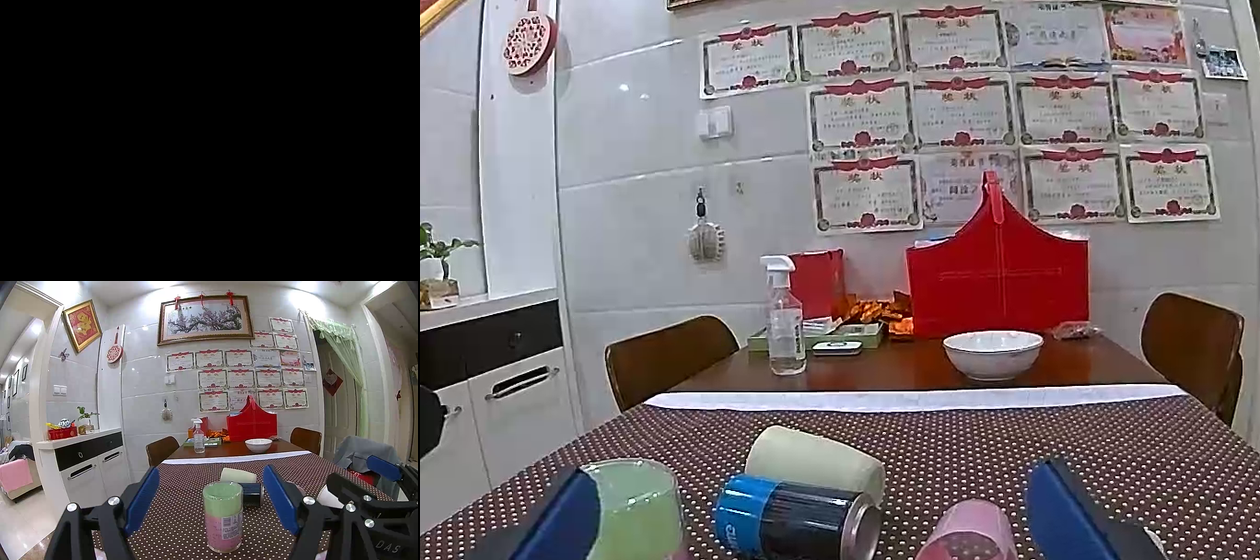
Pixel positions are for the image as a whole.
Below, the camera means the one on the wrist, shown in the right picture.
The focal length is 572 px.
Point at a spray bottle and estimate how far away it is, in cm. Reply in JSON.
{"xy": [784, 319], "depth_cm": 103.8}
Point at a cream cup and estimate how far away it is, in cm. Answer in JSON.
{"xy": [815, 465], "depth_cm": 45.1}
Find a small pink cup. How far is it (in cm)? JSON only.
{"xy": [965, 559], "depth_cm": 33.1}
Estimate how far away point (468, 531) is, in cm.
44.7
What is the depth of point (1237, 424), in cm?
126.5
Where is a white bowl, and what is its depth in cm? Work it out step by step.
Location: (993, 355)
Endpoints: (948, 358), (1038, 354)
Span in the image = √((1038 - 948)² + (358 - 354)²) = 90 px
True span ≈ 14.5 cm
Depth = focal length × true span / span in the image = 572 × 14.5 / 90 = 92.2 cm
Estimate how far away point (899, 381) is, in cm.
90.9
